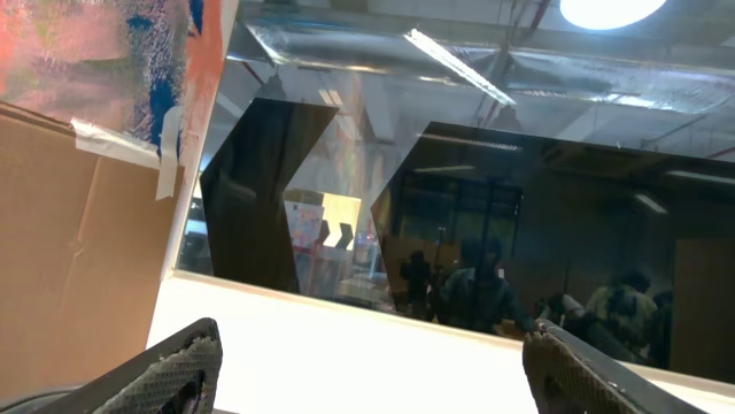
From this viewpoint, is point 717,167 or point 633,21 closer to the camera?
point 717,167

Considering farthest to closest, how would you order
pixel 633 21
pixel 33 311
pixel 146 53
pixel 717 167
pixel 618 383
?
1. pixel 633 21
2. pixel 717 167
3. pixel 146 53
4. pixel 33 311
5. pixel 618 383

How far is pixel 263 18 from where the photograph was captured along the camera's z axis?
0.897 meters

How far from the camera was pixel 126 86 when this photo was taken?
2.100 feet

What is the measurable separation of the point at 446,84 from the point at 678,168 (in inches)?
20.03

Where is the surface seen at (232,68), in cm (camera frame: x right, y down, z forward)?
(-32.9, -33.2, 88.8)

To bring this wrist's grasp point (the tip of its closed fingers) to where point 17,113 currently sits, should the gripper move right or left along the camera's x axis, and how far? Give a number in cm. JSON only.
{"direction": "left", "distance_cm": 45.7}

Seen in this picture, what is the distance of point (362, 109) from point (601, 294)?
63.3 centimetres

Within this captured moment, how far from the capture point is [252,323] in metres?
0.782

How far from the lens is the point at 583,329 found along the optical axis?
2.448 ft

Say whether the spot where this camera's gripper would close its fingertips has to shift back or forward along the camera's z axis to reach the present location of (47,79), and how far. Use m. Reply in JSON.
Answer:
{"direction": "forward", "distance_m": 0.418}

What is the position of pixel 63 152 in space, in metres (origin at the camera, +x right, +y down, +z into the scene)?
(-0.454, -0.082, 0.547)

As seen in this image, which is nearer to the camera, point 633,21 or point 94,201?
point 94,201

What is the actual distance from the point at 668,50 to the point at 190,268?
1161 mm

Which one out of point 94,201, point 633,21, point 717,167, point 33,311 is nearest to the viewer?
point 33,311

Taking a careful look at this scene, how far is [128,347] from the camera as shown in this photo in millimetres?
737

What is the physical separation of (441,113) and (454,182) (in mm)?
156

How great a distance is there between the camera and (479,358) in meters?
0.722

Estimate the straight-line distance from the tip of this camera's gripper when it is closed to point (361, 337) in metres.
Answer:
0.697

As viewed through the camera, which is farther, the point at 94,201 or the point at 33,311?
the point at 94,201

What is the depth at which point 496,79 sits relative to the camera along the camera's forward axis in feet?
2.689

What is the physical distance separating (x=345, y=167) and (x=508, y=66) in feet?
1.393

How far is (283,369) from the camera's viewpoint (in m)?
0.760

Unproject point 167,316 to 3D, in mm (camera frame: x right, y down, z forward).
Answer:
(-441, 237, 804)

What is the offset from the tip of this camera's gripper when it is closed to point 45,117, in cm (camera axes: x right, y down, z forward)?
(-45.3, -15.9, 42.0)

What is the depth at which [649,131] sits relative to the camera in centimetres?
77.5

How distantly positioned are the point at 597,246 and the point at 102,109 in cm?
94.6
